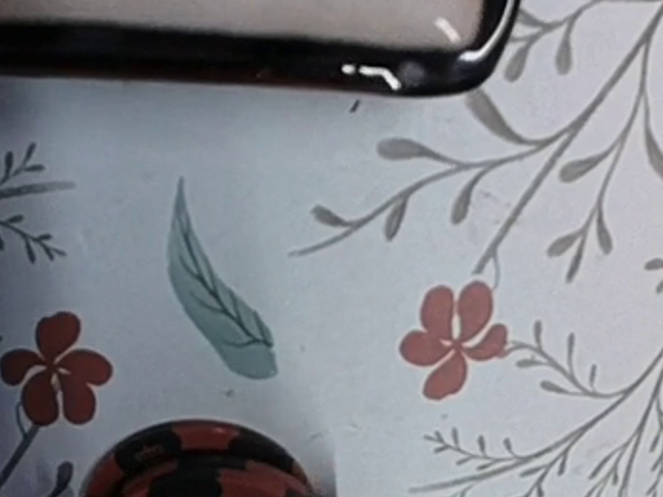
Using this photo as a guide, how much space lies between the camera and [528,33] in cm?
9.7

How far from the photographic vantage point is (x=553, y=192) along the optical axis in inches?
4.03

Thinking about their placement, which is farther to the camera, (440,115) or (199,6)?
(440,115)

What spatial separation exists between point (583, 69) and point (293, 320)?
6.2 centimetres

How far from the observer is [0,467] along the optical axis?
0.095 meters

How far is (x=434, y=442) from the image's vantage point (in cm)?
10.7

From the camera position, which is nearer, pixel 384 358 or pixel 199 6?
pixel 199 6

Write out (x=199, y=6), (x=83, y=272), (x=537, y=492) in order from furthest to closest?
(x=537, y=492) > (x=83, y=272) > (x=199, y=6)

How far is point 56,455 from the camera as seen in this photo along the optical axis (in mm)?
96

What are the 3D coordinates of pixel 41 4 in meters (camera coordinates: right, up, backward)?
(-0.033, 0.028, -0.066)

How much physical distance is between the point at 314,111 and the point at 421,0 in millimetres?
25

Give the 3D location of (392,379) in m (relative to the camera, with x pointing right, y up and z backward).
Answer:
(0.010, -0.021, -0.103)

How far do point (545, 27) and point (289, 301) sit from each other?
0.194 ft

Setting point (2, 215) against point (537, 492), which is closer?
point (2, 215)

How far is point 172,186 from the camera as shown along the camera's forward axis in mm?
91

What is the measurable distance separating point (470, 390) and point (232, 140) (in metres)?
0.056

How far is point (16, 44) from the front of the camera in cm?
6.5

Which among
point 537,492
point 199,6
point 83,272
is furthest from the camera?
point 537,492

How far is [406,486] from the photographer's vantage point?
4.25 inches

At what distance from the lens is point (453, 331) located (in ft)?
0.340

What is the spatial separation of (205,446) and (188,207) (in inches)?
1.44

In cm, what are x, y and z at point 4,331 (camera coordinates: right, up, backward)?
(-5.0, -1.3, -9.1)
